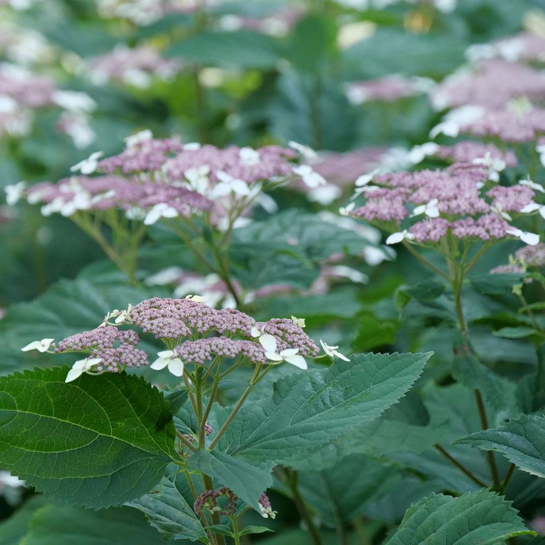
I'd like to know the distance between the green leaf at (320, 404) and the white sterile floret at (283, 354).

0.035 m.

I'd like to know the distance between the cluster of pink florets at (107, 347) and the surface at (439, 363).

0.403 m.

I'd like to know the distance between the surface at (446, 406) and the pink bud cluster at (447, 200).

0.165 m.

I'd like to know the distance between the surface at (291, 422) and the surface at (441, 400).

0.232 m.

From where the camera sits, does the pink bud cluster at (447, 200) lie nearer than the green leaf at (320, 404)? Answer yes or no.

No.

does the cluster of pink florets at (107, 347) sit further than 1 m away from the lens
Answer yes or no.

No.

